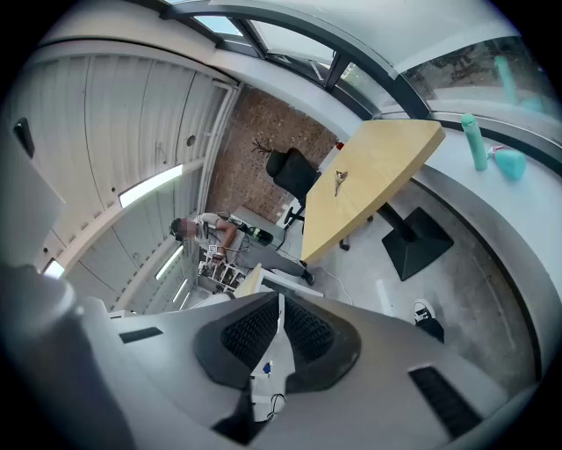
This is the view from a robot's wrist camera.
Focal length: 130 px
Prompt: 2 m — is point [271, 193] closer than that to the camera?
Response: no

Prompt: Which is the far one, point [244, 263] or point [245, 139]?
Response: point [245, 139]

Prompt: Is point [199, 121] nearer to the point the photo was taken from than point [261, 277]?
Response: no

Prompt: Is point [345, 233] in excess of 0.2 m from the lens?
Response: yes

Prompt: Looking at this photo, what's the depth of point [377, 264] (m)?
Response: 0.89

